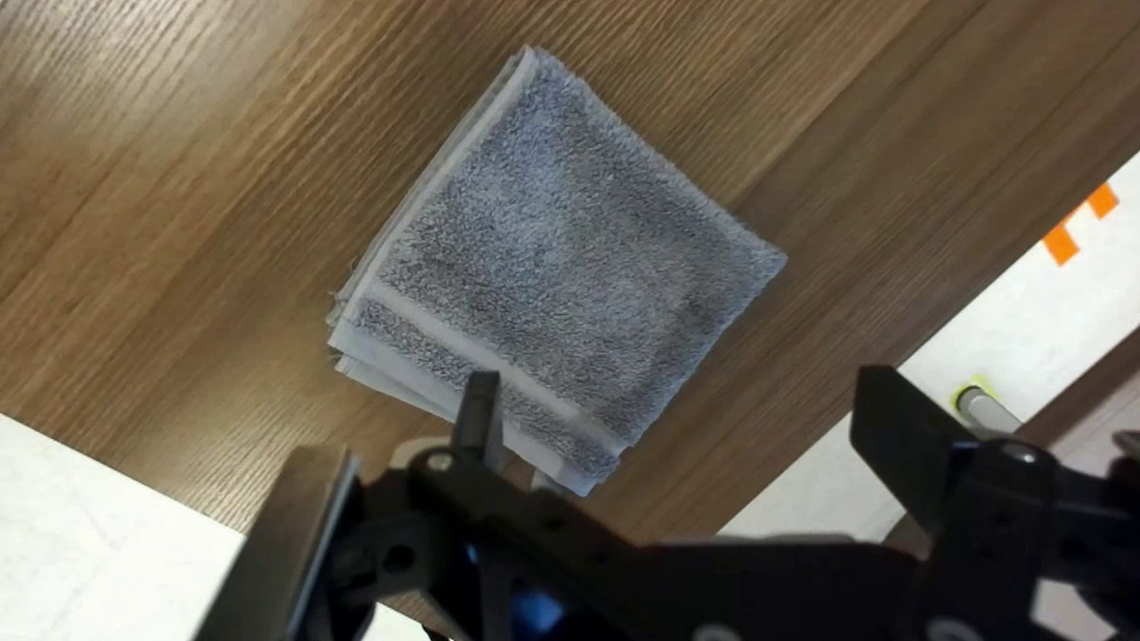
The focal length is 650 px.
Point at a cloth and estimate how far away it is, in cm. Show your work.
Position in the image: (570, 258)
Endpoints: (436, 415), (656, 151)
Size in the image = √((656 − 436)² + (415 − 151)²) = 344 px
Actual size ≈ 16.8 cm
Depth = focal length × actual size / size in the image = 650 × 16.8 / 344 = 31.7 cm
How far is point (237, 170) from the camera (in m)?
0.284
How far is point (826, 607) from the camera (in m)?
0.083
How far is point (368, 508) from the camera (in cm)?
11.0
